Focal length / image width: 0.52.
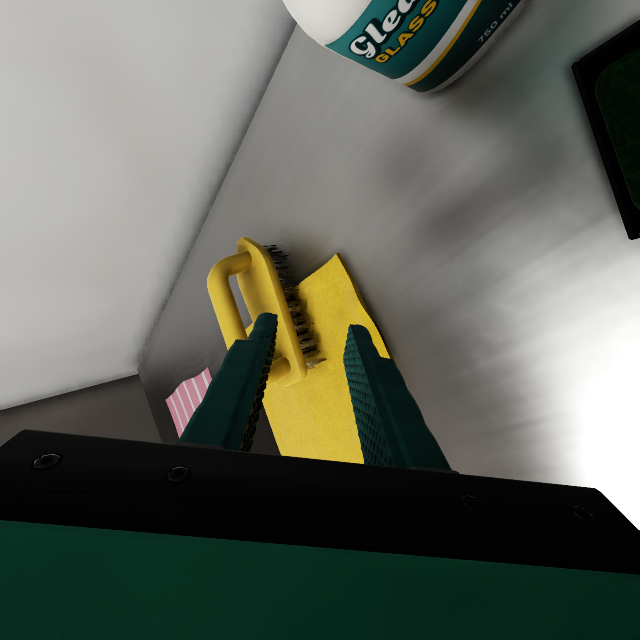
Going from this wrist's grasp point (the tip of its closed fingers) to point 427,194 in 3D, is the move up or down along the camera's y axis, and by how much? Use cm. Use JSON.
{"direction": "up", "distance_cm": 10.0}

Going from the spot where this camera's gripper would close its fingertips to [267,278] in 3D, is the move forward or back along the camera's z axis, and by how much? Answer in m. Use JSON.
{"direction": "forward", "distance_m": 0.133}

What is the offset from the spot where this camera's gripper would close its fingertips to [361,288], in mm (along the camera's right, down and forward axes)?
(42, -38, 101)

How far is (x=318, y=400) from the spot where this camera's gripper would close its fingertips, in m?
0.18

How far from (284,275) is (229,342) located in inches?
3.53

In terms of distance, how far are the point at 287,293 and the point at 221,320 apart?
0.247 ft

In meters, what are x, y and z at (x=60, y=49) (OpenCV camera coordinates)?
(-0.194, -0.202, 0.260)

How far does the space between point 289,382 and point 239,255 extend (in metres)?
0.14

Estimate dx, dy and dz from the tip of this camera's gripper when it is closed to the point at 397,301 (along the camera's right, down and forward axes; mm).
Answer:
(68, -26, 76)

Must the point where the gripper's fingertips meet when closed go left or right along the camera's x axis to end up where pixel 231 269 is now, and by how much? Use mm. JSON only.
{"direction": "left", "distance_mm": 81}

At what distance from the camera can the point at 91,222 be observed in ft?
1.38

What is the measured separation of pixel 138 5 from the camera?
257mm

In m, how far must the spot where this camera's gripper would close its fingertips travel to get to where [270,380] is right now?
0.13

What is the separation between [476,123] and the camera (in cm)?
21.8

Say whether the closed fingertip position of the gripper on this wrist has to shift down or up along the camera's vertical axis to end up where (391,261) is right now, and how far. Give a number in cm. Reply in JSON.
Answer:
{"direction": "up", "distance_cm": 5.8}

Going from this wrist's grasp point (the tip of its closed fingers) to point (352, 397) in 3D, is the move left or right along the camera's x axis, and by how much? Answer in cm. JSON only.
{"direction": "right", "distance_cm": 2.1}

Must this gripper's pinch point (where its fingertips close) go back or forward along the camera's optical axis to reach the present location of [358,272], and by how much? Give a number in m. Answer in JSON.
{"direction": "forward", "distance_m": 0.100}

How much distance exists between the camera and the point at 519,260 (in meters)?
0.21

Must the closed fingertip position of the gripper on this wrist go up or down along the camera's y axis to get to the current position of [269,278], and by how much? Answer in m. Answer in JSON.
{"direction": "up", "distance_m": 0.051}

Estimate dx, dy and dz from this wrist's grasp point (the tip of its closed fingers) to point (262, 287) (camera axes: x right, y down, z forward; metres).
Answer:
(-0.053, -0.043, 0.142)
